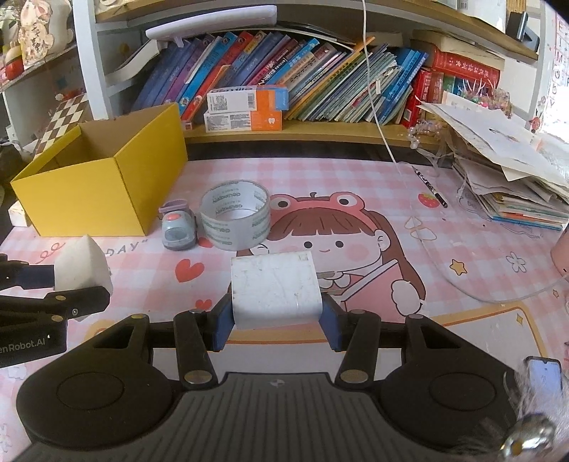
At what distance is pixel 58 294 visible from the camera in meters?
0.119

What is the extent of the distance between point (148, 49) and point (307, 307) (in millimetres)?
509

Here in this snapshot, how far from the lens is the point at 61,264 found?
155 mm

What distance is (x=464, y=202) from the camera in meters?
0.367

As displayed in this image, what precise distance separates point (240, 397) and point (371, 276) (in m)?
0.245

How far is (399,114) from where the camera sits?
0.493m

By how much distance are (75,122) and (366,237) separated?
0.586 meters

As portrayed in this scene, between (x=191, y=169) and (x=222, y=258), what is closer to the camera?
(x=222, y=258)

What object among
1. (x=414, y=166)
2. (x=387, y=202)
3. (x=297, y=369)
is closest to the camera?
(x=297, y=369)

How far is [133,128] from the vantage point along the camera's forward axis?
0.415 m

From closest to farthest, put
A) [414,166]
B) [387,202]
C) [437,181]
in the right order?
[387,202]
[437,181]
[414,166]

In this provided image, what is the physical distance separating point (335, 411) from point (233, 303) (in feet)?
0.295

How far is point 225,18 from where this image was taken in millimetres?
295

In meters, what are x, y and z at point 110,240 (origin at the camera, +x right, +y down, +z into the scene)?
(-0.227, 0.006, 0.315)

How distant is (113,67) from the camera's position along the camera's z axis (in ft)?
1.357

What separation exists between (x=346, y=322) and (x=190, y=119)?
1.682 ft

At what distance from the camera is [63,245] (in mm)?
311

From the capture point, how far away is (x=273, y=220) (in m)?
0.338

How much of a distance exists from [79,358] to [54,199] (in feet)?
1.137

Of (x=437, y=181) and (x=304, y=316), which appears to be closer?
(x=304, y=316)

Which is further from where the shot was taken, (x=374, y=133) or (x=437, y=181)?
(x=374, y=133)

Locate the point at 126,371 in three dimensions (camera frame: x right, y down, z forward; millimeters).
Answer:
(-37, 34, 52)

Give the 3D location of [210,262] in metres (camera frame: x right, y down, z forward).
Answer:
(-0.072, 0.029, 0.288)
